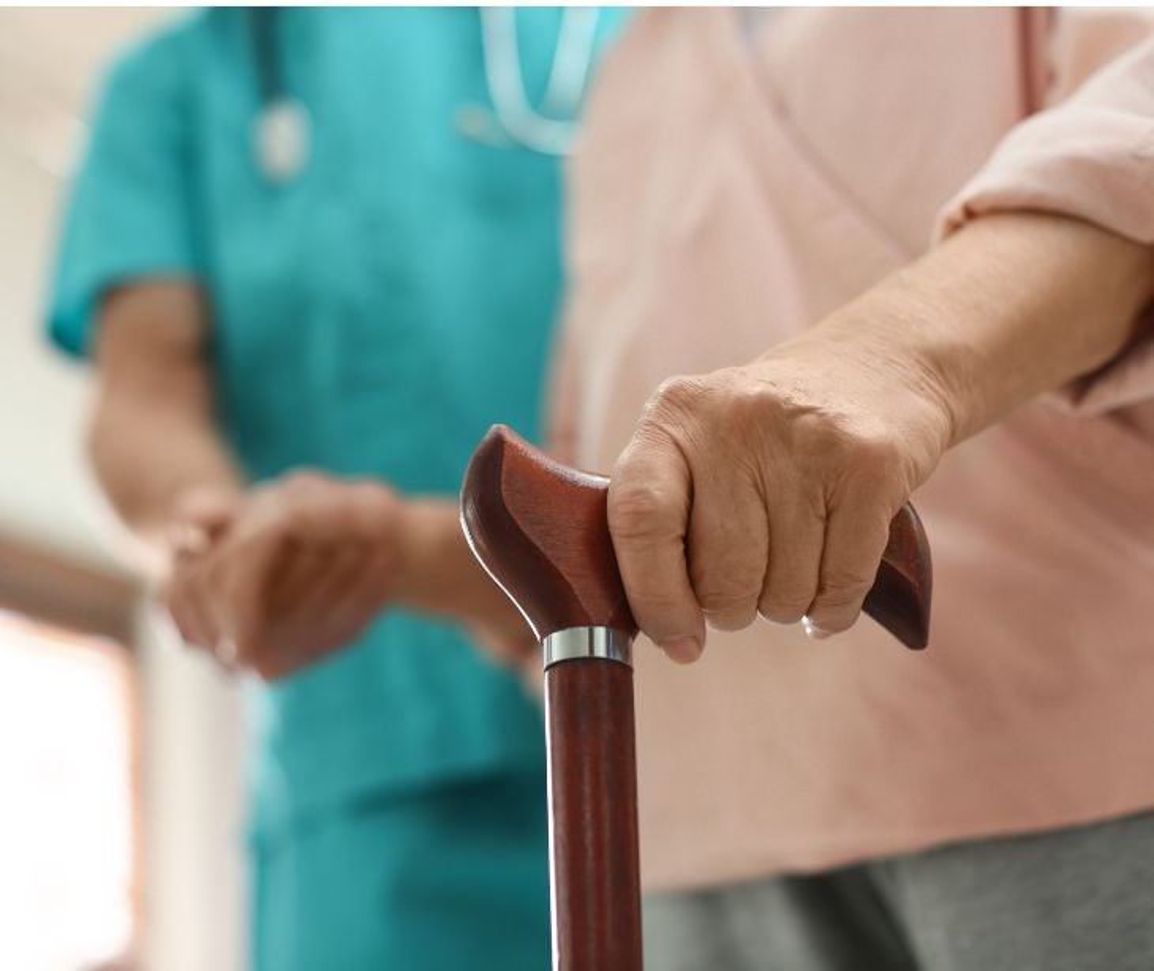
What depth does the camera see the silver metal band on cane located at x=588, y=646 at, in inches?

It's 24.3in away.

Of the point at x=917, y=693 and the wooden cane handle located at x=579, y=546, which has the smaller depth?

The nearer one is the wooden cane handle located at x=579, y=546.

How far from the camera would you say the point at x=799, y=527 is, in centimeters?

About 61.9cm from the camera.

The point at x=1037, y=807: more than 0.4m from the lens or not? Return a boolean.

true

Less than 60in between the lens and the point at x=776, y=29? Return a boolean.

true

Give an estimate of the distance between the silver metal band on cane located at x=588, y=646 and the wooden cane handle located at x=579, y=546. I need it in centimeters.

Somewhere around 2.6cm.

